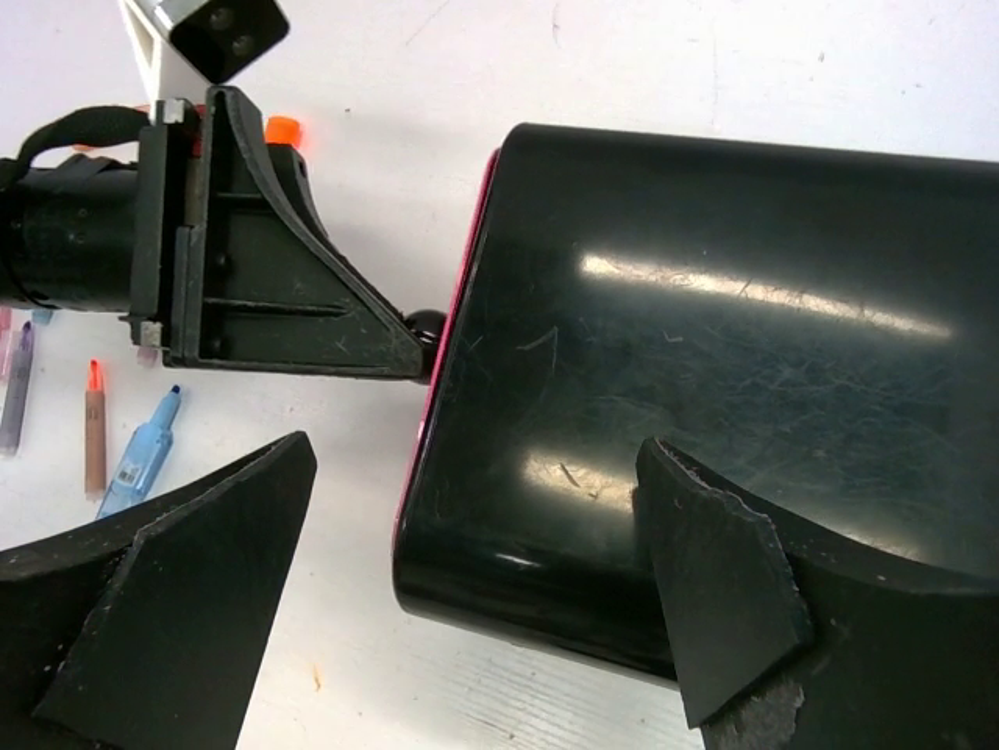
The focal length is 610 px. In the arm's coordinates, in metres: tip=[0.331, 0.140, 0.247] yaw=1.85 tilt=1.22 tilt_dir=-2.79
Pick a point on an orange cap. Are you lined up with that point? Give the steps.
Orange cap: pixel (283, 128)
Where the gripper would land, going straight down: (508, 483)
Offset right in the image: about -0.208 m
Offset up in the image: about 0.306 m
Image right, in the arm's axes = (cos(yaw), sin(yaw)) = (cos(1.85), sin(1.85)) = (-0.276, 0.961)
Image up, in the arm's axes = (-sin(yaw), cos(yaw)) = (-0.961, -0.276)
Move = offset right * image right + offset up * image up = -0.208 * (-0.276, 0.961) + 0.306 * (-0.961, -0.276) = (-0.237, -0.284) m
New position = tip + move = (0.331, 0.140) + (-0.237, -0.284) = (0.094, -0.144) m
Length of the move = sqrt((-0.237)^2 + (-0.284)^2) = 0.370 m
Lined up (within 0.02 m)? 0.370 >= 0.02, so no
